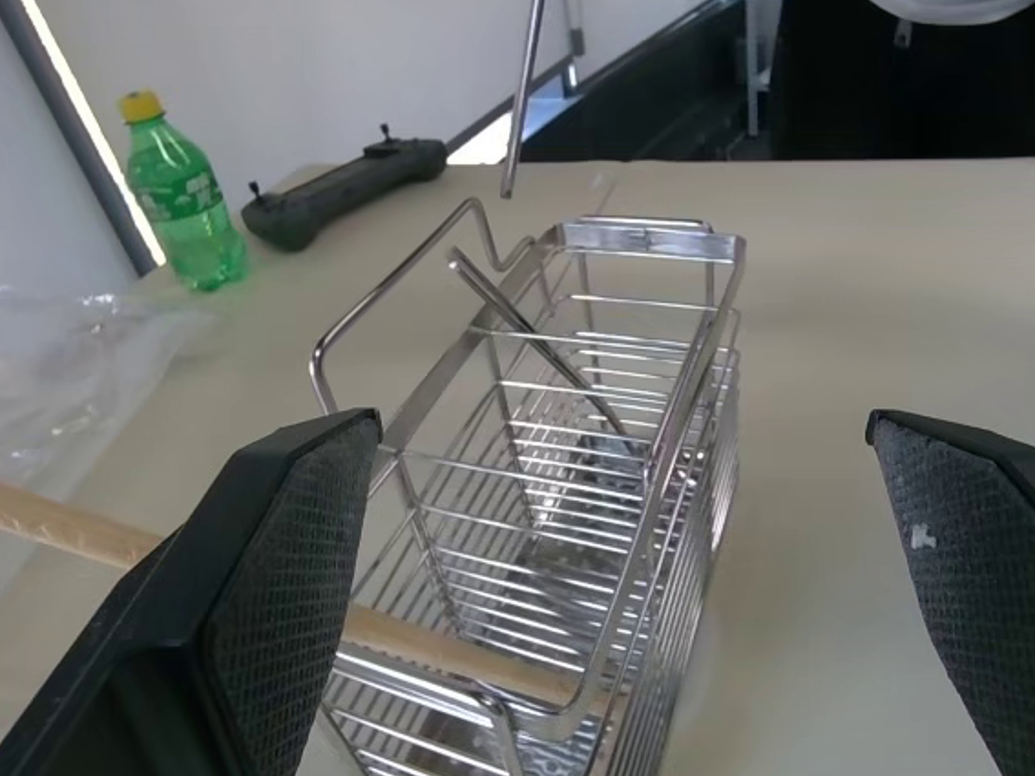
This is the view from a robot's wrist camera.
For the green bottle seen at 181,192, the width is 6.2 cm.
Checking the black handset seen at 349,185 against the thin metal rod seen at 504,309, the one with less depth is the thin metal rod.
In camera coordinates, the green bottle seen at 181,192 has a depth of 58.4 cm.
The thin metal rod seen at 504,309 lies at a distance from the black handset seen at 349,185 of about 52.8 cm.
